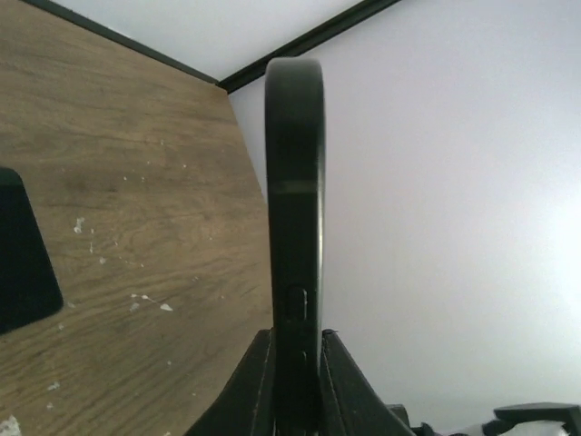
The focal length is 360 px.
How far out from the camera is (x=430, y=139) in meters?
0.771

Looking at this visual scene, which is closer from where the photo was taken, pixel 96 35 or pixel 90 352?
pixel 90 352

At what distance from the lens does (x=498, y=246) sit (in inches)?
29.31

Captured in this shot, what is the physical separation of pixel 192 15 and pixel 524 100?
0.656 metres

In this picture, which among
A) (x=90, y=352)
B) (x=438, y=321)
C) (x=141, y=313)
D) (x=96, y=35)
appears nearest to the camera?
(x=90, y=352)

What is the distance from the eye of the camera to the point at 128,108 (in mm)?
530

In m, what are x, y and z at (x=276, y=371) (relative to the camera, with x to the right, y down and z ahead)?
(-0.004, 0.031, 0.072)

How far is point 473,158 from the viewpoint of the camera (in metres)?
0.746

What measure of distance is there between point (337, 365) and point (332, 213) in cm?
79.7

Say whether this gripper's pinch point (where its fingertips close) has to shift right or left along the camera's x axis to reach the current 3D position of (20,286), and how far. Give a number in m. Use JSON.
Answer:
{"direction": "left", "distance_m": 0.247}

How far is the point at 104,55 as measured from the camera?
0.521m

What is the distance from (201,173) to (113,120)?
0.183 metres

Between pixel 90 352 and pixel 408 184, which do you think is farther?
pixel 408 184

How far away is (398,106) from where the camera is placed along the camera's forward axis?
787 mm

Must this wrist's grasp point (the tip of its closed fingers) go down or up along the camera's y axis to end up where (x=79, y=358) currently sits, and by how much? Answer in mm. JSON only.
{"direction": "down", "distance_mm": 101}

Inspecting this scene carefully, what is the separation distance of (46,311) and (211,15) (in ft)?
1.834

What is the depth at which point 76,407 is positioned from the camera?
0.331m

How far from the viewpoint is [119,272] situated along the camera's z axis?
422 millimetres

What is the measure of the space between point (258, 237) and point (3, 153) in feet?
1.567

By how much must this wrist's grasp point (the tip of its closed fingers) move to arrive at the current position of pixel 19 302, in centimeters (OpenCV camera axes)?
(-24.4, 3.7, 21.7)

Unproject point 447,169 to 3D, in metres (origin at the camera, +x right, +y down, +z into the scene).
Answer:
(0.331, -0.112, 0.766)

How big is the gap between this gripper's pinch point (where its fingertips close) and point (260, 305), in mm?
604

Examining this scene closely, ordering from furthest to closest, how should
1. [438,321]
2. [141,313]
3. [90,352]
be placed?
[438,321]
[141,313]
[90,352]

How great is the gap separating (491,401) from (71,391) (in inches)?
32.38

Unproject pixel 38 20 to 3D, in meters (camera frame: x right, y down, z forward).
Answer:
(-0.317, -0.248, 0.436)

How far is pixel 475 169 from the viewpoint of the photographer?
74.6cm

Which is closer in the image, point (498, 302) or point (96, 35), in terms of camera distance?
point (96, 35)
